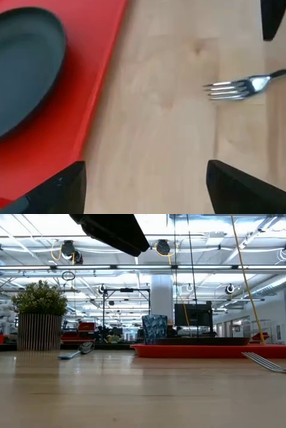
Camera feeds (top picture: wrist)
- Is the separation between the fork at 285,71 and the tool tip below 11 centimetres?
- no
